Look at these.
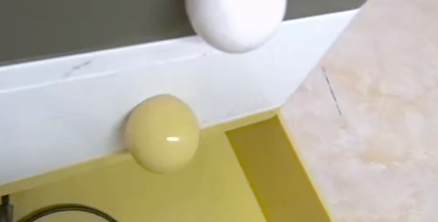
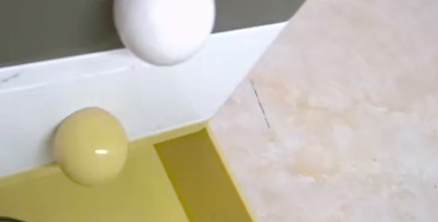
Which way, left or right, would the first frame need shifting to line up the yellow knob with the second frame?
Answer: Left.
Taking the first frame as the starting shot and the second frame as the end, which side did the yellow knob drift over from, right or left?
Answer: Right.
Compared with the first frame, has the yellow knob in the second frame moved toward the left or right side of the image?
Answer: Left.
